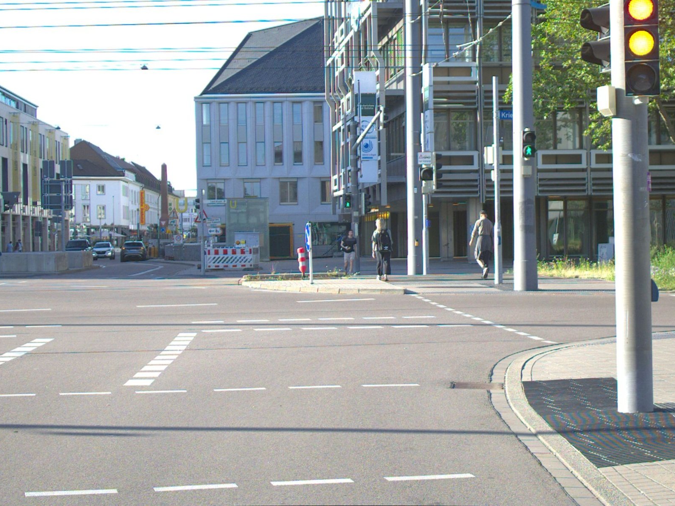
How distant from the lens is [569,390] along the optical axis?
13266mm

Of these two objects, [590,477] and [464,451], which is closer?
[590,477]

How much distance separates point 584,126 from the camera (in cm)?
6753

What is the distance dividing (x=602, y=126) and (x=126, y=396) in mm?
55566

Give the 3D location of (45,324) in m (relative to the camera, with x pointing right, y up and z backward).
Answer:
(-4.43, -1.08, -21.98)

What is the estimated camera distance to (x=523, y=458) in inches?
373

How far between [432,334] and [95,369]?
606 cm

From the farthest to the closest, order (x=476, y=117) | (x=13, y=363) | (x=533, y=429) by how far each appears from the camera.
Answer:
(x=476, y=117) → (x=13, y=363) → (x=533, y=429)

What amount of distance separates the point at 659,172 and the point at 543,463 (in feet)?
193

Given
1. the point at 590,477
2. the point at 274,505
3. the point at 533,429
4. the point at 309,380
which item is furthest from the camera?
the point at 309,380

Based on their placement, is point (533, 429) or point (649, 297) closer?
point (533, 429)

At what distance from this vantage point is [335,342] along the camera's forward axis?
18.8 metres

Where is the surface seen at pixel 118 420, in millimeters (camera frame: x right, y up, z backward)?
(-1707, -1294, -11271)

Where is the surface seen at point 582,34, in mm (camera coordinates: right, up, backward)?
(9818, 8691, -57725)

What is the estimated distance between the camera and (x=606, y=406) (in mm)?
11755

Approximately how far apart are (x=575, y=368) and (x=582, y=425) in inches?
163

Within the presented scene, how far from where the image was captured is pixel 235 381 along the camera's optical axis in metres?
14.0

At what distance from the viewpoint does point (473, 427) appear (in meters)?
10.9

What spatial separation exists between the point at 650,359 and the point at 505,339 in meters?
3.70

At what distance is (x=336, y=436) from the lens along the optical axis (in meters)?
10.4

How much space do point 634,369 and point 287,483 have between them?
7.05 m

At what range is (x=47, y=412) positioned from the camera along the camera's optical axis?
11.7 meters
